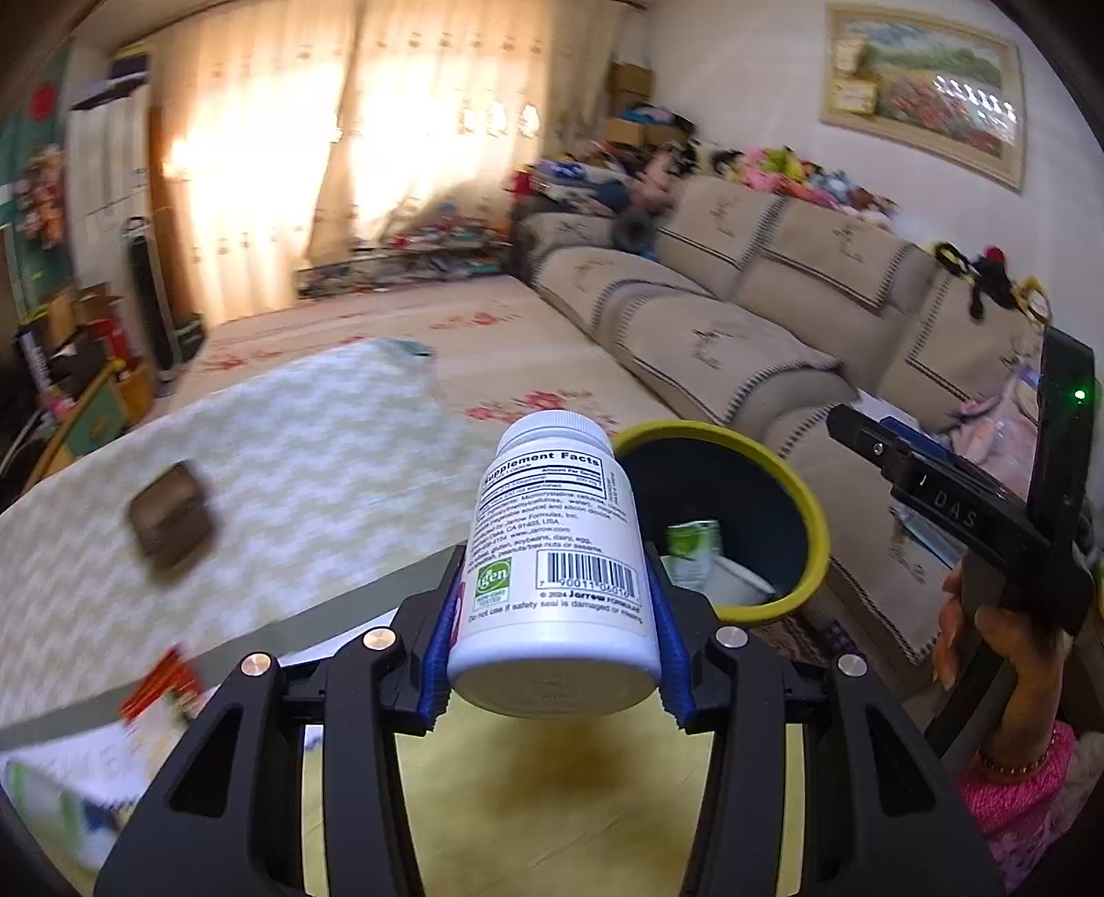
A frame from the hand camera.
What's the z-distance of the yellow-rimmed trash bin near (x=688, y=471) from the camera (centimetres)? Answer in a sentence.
The camera sees the yellow-rimmed trash bin near (x=688, y=471) at a depth of 45.1 centimetres.
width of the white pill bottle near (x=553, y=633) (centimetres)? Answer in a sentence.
Side to side, the width of the white pill bottle near (x=553, y=633) is about 4.1 centimetres.
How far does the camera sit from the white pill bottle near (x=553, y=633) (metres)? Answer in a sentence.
The distance from the camera to the white pill bottle near (x=553, y=633) is 0.071 metres.
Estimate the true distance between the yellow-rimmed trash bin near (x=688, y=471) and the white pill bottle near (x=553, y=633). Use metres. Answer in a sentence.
The distance of the yellow-rimmed trash bin near (x=688, y=471) from the white pill bottle near (x=553, y=633) is about 0.410 metres.
